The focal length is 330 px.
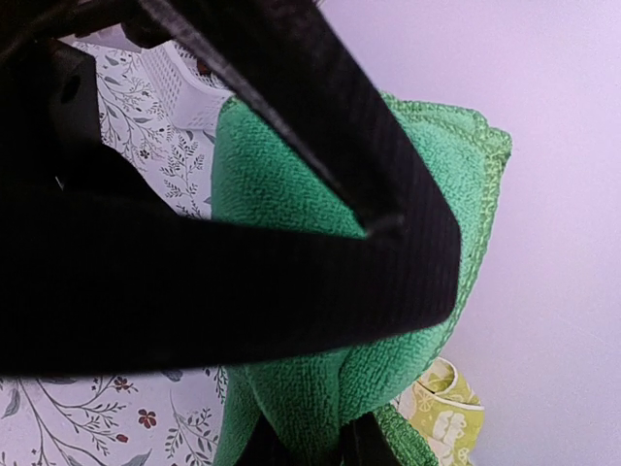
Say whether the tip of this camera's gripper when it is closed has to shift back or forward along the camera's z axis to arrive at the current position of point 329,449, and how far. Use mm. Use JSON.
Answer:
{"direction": "back", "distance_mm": 34}

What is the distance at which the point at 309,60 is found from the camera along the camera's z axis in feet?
0.091

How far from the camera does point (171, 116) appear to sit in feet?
1.451

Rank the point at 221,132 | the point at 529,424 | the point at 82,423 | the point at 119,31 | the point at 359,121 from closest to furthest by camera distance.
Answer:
the point at 359,121
the point at 221,132
the point at 82,423
the point at 529,424
the point at 119,31

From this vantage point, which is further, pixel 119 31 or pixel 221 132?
pixel 119 31

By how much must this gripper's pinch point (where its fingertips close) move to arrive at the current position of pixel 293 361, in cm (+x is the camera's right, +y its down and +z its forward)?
(-0.5, -2.5, -2.8)

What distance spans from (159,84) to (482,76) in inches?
20.11

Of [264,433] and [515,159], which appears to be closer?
[264,433]

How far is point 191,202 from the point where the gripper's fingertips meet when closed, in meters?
0.349

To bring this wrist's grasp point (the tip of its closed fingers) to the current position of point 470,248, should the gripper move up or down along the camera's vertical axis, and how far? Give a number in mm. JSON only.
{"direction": "up", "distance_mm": 48}

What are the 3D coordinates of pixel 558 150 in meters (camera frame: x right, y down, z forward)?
(0.362, -0.117, 0.383)

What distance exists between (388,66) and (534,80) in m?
0.260

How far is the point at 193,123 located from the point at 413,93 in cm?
36.6

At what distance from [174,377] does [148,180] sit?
231mm

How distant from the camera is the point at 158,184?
372 millimetres

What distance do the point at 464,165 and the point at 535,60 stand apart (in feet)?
1.634

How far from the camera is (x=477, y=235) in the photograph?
3.00 inches

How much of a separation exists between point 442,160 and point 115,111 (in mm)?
456

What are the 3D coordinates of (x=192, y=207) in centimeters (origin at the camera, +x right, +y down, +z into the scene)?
(-14.8, -2.9, 39.2)

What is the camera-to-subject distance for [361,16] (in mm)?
564

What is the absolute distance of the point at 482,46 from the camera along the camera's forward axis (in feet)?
1.423

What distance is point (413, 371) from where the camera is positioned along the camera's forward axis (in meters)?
0.071

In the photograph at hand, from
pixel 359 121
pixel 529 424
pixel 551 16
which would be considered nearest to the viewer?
pixel 359 121

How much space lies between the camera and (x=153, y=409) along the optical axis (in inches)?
9.05

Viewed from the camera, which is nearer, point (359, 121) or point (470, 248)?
point (359, 121)

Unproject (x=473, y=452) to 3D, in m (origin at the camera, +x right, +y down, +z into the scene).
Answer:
(0.301, 0.413, 0.468)

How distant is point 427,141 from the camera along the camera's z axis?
0.262 ft
